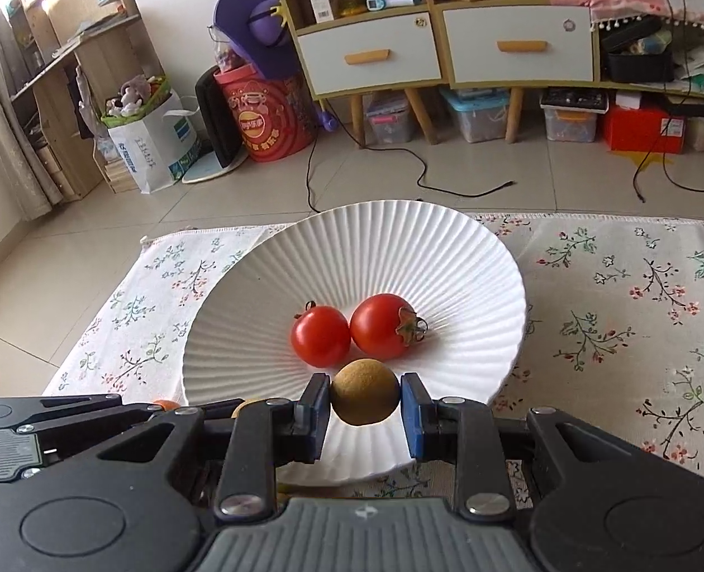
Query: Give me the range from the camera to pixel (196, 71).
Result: Approx. 138 centimeters
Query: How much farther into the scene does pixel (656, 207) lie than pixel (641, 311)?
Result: Approx. 49 centimeters
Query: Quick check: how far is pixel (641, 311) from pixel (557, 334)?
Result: Approx. 6 centimeters
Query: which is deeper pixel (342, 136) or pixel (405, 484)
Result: Pixel (342, 136)
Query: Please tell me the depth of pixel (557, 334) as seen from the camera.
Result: Approx. 23 centimeters
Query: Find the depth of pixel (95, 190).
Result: Approx. 179 centimeters
